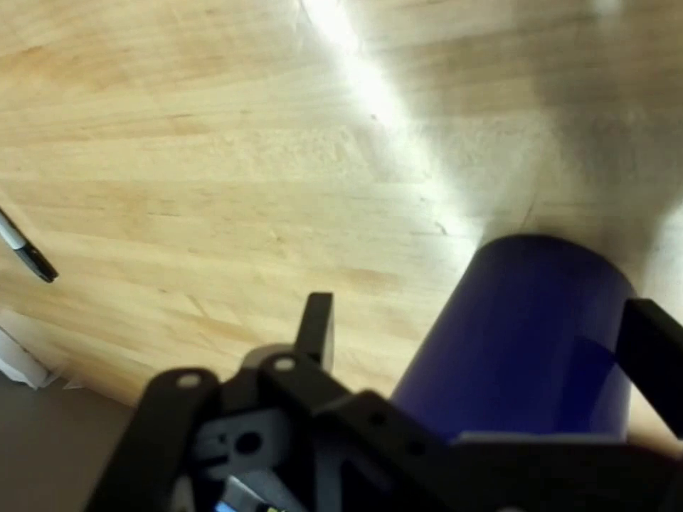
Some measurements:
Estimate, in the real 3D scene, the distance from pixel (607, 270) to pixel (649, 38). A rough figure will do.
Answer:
~3 in
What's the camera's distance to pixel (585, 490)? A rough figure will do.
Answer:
~3 in
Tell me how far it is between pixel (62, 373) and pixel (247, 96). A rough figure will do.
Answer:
~41 in
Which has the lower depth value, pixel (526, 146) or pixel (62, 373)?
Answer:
Pixel (526, 146)
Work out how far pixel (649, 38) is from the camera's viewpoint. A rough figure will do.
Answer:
~5 in
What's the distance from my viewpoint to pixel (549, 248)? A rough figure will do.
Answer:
~7 in
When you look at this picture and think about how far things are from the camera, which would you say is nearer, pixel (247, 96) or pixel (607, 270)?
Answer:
Pixel (607, 270)
